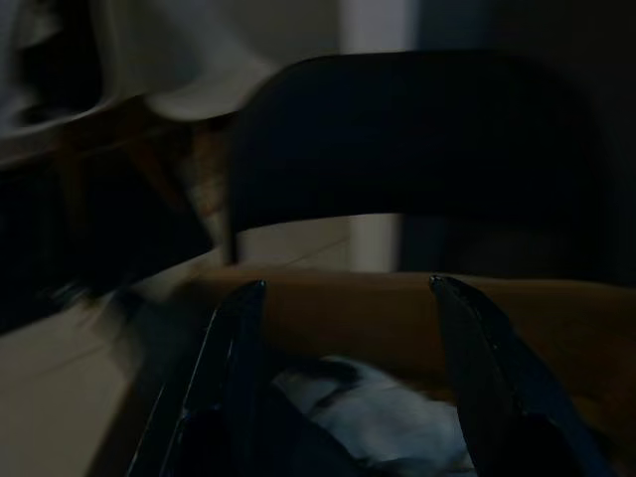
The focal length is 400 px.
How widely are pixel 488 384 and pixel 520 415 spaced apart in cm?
1.1

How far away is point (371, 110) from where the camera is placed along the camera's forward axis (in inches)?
17.41

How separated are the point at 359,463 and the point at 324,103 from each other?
35.2 centimetres

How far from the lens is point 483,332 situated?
8.2 cm

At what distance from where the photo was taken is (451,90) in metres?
0.426

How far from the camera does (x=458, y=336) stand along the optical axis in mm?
95

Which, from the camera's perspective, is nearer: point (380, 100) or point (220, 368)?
point (220, 368)

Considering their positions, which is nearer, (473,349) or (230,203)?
(473,349)

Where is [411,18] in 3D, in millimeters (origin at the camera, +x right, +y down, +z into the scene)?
(117, -270, 503)

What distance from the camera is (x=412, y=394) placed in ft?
1.227

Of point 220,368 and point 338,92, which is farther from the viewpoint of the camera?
point 338,92

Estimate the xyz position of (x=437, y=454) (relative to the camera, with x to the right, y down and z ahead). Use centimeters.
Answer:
(9.5, 17.6, 32.0)

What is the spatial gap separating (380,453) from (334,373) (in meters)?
0.083

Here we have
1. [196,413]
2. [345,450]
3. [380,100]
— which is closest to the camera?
[196,413]

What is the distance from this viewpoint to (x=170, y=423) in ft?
0.214

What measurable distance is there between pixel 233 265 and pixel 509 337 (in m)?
0.389

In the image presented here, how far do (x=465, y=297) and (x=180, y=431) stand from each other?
0.221ft

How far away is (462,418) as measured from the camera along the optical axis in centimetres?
8.8

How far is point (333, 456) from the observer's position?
31.1 centimetres

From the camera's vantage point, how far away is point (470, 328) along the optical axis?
88mm

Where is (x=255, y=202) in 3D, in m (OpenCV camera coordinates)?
(-0.074, -0.037, 0.474)

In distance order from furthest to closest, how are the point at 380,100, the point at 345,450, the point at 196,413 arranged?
the point at 380,100, the point at 345,450, the point at 196,413
